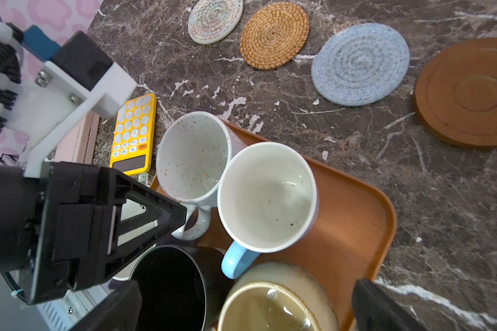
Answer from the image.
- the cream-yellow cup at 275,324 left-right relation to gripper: right
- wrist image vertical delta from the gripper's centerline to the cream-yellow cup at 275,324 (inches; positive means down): 6.3
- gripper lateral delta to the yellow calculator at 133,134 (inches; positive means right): -7.2
